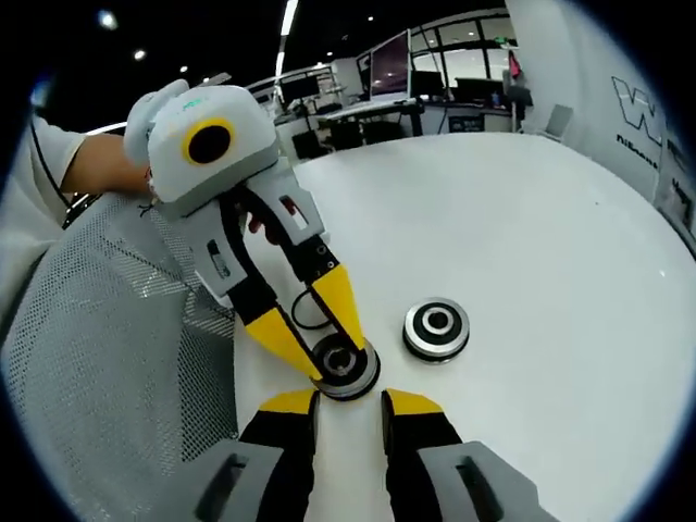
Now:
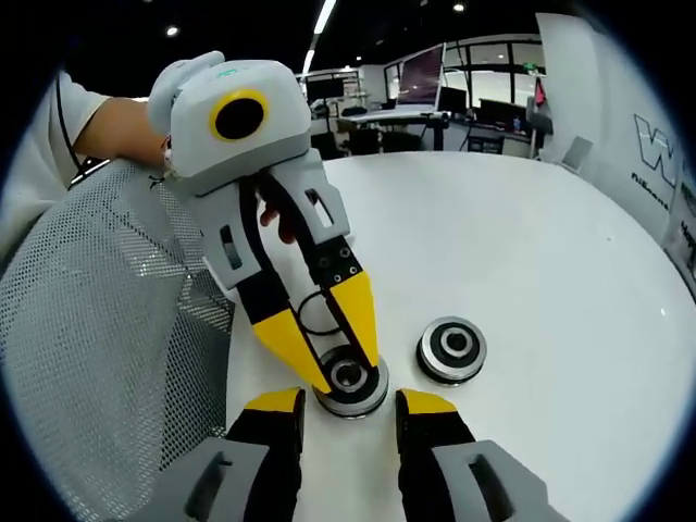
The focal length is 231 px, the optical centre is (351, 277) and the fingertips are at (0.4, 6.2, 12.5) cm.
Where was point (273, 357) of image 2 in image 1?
[269, 354]
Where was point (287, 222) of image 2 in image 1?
[270, 228]
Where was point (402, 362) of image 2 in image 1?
[389, 343]
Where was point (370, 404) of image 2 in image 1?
[361, 384]
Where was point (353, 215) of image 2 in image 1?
[335, 211]
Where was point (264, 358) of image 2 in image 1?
[262, 356]
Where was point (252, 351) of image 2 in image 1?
[252, 352]
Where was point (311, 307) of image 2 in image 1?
[303, 304]
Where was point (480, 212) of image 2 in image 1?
[459, 193]
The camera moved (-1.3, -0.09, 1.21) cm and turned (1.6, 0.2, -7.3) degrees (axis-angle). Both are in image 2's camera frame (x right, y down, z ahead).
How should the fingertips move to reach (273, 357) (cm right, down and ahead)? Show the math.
Match in image 1: (269, 354)
Lens distortion: too large to triangulate
Estimated depth: about 14.7 cm
Right of the camera: about -5.4 cm
Down from the camera: about 5.5 cm
From the fingertips = (right, down, depth) - fingertips = (-5.4, 5.5, 14.7) - (0.4, 6.2, 12.5) = (-5.8, -0.7, 2.2) cm
Would closing now pinch that exact spot? no
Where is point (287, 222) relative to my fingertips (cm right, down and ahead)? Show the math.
Match in image 1: (270, 228)
Lens distortion: too large to triangulate
Estimated depth: about 13.7 cm
Right of the camera: about -4.0 cm
Down from the camera: about -3.4 cm
From the fingertips = (right, down, depth) - fingertips = (-4.0, -3.4, 13.7) - (0.4, 6.2, 12.5) = (-4.4, -9.6, 1.2) cm
Would closing now pinch that exact spot? no
